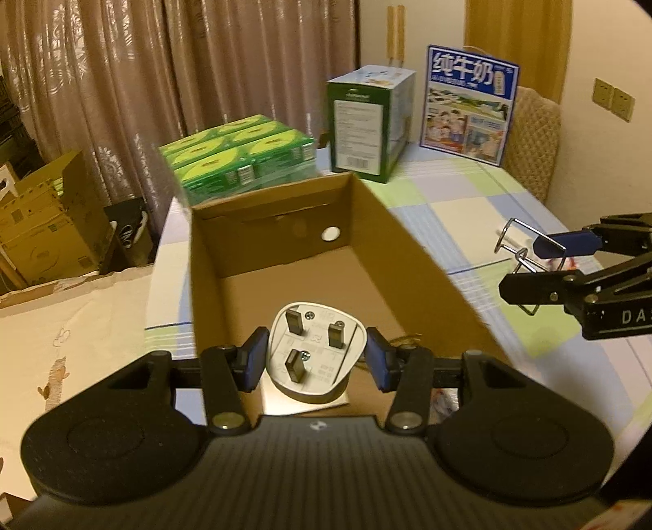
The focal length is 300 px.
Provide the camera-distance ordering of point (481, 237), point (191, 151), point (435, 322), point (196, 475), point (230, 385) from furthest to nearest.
point (191, 151)
point (481, 237)
point (435, 322)
point (230, 385)
point (196, 475)

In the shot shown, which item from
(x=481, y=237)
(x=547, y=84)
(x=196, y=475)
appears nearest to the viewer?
(x=196, y=475)

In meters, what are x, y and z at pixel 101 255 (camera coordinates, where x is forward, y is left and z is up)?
(0.934, 0.815, 0.011)

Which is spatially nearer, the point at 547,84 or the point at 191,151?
the point at 191,151

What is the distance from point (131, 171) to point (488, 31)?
170.3cm

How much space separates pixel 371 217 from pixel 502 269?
245 mm

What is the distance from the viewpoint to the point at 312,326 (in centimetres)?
14.8

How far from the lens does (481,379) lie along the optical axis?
73 millimetres

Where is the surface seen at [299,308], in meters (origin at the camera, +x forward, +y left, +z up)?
(0.154, 0.010, -0.025)

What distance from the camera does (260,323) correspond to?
37.2 cm

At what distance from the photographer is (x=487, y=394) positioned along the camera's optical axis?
0.064m

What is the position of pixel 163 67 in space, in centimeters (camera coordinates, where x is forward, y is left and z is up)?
(105.3, 70.7, 87.4)

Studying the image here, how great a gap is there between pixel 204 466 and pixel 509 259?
520 mm

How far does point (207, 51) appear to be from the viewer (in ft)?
3.500

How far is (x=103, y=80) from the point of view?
0.998m

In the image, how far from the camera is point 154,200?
151.1cm

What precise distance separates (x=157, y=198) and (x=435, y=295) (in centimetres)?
163.9

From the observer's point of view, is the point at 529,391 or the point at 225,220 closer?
the point at 529,391

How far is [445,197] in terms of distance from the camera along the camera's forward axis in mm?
565

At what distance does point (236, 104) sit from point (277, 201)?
1.221 metres

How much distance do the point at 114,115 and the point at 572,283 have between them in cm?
171.3

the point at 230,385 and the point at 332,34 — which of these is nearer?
the point at 230,385

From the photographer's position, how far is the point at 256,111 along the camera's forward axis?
1.370 meters
